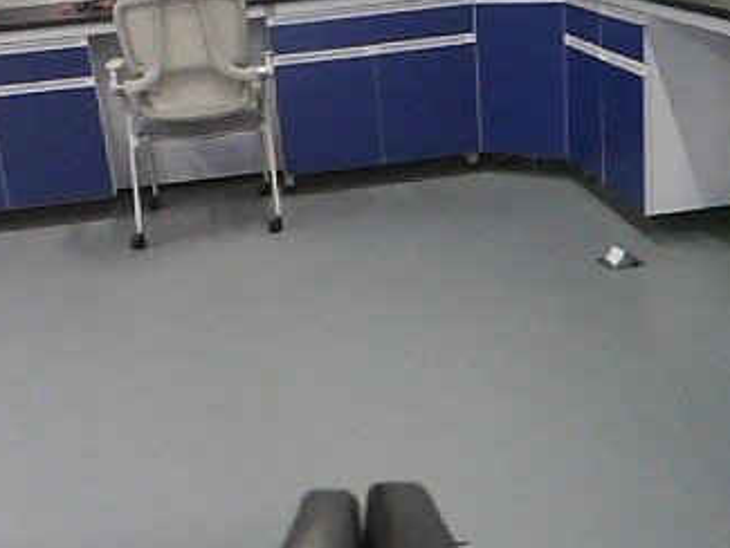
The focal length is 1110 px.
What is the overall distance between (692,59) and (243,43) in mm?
1449

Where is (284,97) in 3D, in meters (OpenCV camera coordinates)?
(-0.310, -0.675, 4.245)

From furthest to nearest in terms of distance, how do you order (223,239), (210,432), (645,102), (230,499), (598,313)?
(223,239) > (645,102) > (598,313) > (210,432) > (230,499)

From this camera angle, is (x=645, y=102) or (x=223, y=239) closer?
(x=645, y=102)

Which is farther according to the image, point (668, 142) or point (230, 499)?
point (668, 142)

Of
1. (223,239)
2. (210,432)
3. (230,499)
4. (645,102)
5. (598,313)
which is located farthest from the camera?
(223,239)

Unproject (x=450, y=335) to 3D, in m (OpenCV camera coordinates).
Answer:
(0.220, 0.160, 2.852)

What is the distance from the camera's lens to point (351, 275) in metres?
3.361

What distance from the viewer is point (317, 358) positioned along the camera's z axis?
2777 millimetres

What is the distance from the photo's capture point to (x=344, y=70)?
4.231m

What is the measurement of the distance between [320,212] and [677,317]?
5.223ft

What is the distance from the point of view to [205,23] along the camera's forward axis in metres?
3.664

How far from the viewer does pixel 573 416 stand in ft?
7.792

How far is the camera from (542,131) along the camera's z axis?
162.76 inches

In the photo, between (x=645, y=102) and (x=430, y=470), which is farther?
(x=645, y=102)

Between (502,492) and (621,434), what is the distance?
1.106 ft

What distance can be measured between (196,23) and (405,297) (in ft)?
4.049

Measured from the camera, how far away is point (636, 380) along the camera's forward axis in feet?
8.257

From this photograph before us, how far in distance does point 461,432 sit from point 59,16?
8.286 feet

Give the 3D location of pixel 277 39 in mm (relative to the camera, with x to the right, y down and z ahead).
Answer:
(-329, -882, 4170)

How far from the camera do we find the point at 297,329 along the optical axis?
117.76 inches

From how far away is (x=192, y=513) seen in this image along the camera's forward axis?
2.128 m

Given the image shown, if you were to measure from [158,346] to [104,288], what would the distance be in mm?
580
